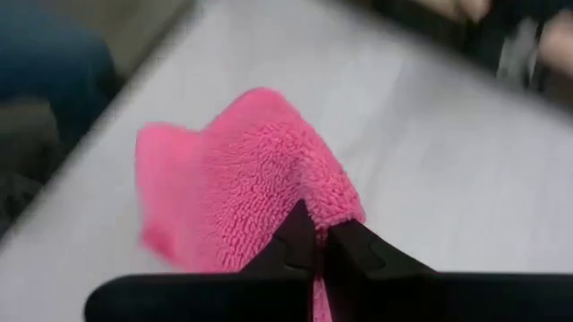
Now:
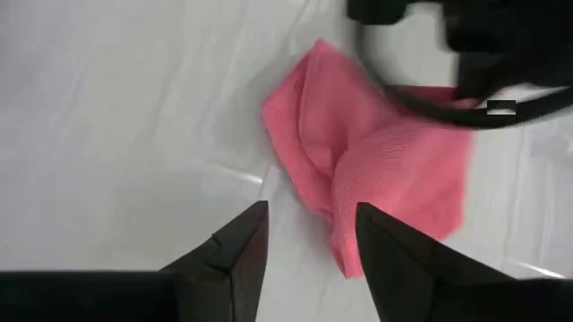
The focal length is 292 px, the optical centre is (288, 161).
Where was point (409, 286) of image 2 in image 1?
on the gripper
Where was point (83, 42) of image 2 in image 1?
[103, 201]
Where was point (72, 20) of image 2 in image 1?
[101, 186]
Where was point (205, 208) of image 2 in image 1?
out of view
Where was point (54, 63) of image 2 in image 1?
[80, 215]
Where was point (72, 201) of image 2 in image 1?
out of view
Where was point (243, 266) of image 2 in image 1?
on the gripper
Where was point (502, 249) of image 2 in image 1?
out of view
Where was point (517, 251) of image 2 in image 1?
out of view
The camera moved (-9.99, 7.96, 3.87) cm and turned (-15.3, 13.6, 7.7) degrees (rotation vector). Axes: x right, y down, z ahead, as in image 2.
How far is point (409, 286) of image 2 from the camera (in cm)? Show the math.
In image 1: it moves with the camera, so can't triangulate
Depth by eye: about 6.8 cm
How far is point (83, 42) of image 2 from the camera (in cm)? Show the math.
In image 1: (103, 201)
Lens distortion: small
With the camera's turn undone = (103, 201) rotated by (15.3, -13.6, -7.7) degrees = (-6, 157)
Disparity in y = 157 - 42 = 115 px
Pixels from centre = 157 - 161 = -4 px
Depth = (focal length * move down - pixels from centre * move ahead) / disparity = (292 * 7.96 - (-4) * 3.87) / 115 = (2324.32 - (-15.48)) / 115 = 2339.8 / 115 = 20.3 cm
